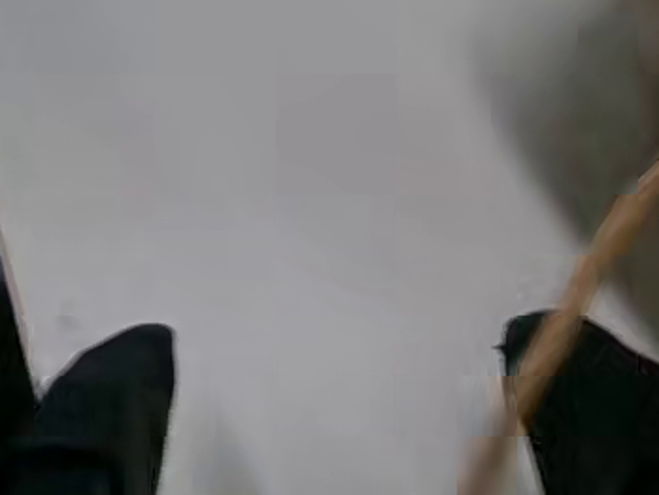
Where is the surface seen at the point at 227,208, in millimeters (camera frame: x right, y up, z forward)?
(-28, 10, 201)

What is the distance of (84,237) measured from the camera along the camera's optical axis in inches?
7.79

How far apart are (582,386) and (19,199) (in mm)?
170

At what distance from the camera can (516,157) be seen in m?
0.206

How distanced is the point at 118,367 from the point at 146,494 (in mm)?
15

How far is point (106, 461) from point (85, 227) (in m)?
0.143

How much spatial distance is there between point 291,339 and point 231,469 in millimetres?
35

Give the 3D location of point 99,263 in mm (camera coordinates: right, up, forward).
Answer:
(-61, -4, 194)

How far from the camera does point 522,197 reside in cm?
20.1

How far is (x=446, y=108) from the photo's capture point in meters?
0.214

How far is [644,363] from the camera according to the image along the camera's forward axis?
0.268 ft

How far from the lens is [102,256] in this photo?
19.5cm

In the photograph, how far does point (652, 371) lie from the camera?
80 millimetres

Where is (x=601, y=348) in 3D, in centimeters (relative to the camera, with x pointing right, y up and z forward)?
(3.0, -1.1, 8.4)

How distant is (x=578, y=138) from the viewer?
20.6 centimetres

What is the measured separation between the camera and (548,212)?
0.650 ft
